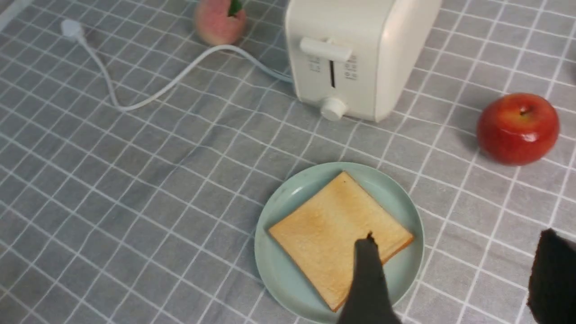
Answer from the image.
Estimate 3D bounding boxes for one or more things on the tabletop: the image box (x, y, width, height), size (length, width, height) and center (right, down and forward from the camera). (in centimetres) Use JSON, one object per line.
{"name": "red apple", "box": [477, 93, 83, 73], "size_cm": [6.9, 6.6, 6.9], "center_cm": [24.7, -2.5, 44.4]}

